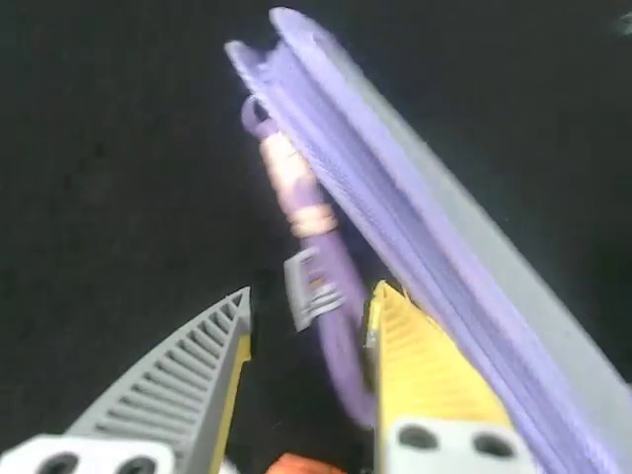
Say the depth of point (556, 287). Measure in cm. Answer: approx. 23.5 centimetres
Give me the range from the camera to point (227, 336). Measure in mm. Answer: approx. 108 millimetres
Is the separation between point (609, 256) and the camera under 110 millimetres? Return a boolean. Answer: false
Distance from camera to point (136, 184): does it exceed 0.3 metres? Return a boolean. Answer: false
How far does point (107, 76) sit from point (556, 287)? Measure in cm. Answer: approx. 25.1 centimetres
